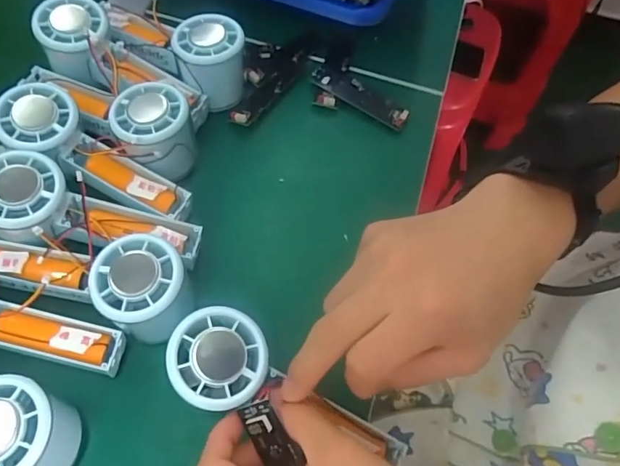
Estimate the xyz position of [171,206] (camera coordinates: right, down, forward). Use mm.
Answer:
(-102, -20, 351)

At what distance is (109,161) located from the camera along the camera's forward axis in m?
0.36

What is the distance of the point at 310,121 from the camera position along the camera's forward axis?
429 mm

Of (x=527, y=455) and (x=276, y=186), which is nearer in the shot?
(x=527, y=455)

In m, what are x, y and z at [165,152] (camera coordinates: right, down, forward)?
(-0.105, -0.058, 0.344)

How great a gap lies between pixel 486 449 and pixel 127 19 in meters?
0.45

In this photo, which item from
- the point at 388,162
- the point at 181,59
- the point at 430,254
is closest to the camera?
the point at 430,254

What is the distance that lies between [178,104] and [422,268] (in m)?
0.21

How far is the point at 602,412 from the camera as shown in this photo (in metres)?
0.30

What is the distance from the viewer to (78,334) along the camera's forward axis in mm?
300

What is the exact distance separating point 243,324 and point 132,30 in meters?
0.29

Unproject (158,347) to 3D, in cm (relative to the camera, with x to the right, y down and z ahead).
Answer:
(-10.3, 7.7, 32.5)

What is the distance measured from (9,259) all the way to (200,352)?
0.15m

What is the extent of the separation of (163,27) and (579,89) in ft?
5.24

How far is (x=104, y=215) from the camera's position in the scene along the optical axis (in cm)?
33.5

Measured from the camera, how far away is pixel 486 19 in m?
0.88

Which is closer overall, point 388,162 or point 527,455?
point 527,455

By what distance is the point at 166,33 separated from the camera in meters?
0.41

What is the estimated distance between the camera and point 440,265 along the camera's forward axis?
257 millimetres

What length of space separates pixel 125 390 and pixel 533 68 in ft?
3.74

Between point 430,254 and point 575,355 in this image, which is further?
point 575,355

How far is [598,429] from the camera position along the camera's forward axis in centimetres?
29.8

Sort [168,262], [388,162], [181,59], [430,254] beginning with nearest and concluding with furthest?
[430,254] < [168,262] < [181,59] < [388,162]
